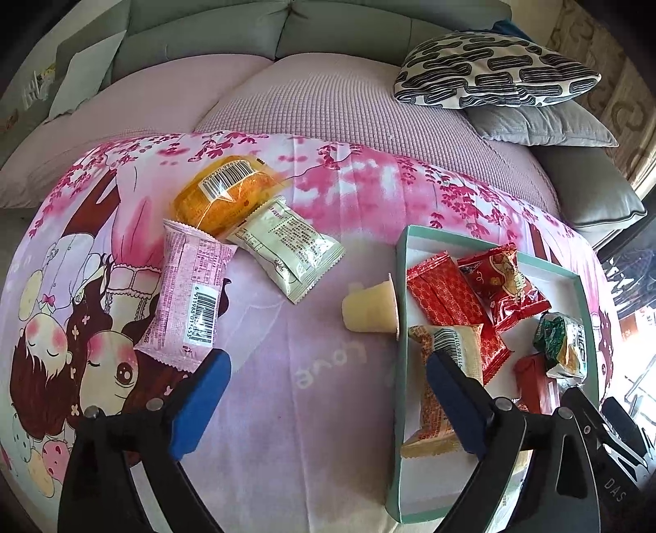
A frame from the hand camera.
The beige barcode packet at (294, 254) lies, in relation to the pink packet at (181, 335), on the right side of it in the image.
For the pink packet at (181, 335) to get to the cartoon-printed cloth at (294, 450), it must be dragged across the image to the right.
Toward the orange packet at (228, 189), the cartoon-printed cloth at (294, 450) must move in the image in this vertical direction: up.
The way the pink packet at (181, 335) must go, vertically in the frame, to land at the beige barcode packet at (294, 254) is up.
